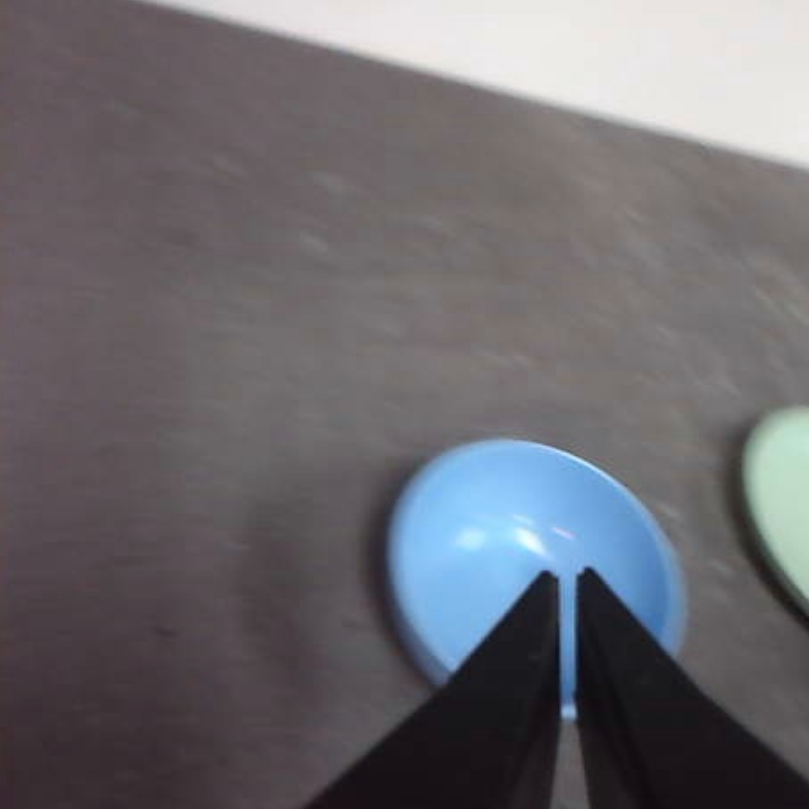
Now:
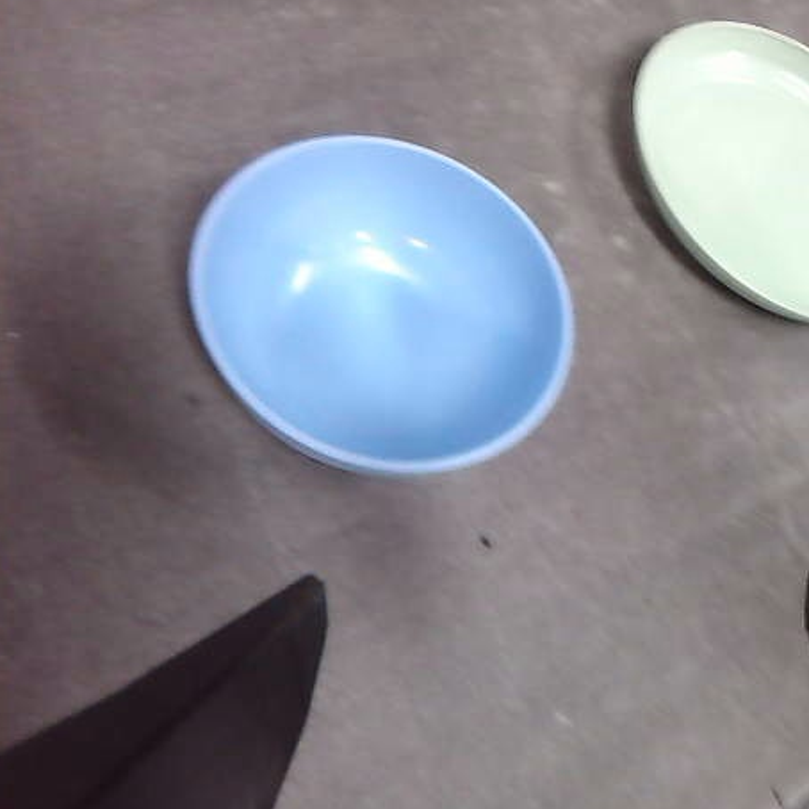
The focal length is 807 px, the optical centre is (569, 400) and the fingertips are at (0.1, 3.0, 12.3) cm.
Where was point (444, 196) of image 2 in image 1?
[595, 500]
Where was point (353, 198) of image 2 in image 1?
[526, 490]
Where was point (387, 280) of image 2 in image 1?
[535, 558]
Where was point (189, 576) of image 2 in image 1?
[304, 771]
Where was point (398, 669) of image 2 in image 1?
out of view
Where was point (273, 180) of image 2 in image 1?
[472, 464]
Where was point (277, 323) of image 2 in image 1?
[442, 574]
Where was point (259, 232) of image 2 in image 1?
[449, 503]
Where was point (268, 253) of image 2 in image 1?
[450, 520]
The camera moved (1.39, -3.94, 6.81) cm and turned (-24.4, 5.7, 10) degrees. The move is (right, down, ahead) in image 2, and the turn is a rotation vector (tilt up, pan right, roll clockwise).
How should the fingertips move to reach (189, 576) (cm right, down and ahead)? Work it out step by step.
In image 1: (304, 771)
Lens distortion: small
With the camera's turn undone = (304, 771) rotated by (24.4, -5.7, -10) degrees = (280, 454)
Parallax in y = 454 − 576 = -122 px
Pixels from centre = 454 − 400 = 54 px
Depth = (focal length × move down − pixels from centre × move ahead) / parallax = (807 × (-3.94) − 54 × 6.81) / (-122) = (-3179.58 − 367.74) / (-122) = -3547.32 / (-122) = 29.1 cm
Right of the camera = (x − centre x) × depth / focal length = (189 − 569) × 29.1 / 807 = -13.7 cm
Down from the camera = (y − centre y) × depth / focal length = (576 − 400) × 29.1 / 807 = 6.3 cm
Offset = (right, down, depth) − fingertips = (-13.7, 6.3, 29.1) − (0.1, 3.0, 12.3) = (-13.8, 3.3, 16.8) cm
Would the fingertips close on that exact spot? no
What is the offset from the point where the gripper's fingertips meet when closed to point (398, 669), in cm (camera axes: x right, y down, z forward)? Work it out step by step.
In image 1: out of view, so can't triangulate
Depth ≈ 29.9 cm
Right of the camera = (x − centre x) × depth / focal length = (398 − 569) × 29.9 / 807 = -6.3 cm
Down from the camera = (y − centre y) × depth / focal length = (669 − 400) × 29.9 / 807 = 10.0 cm
Offset = (right, down, depth) − fingertips = (-6.3, 10.0, 29.9) − (0.1, 3.0, 12.3) = (-6.4, 7.0, 17.6) cm
Would the fingertips close on that exact spot? no
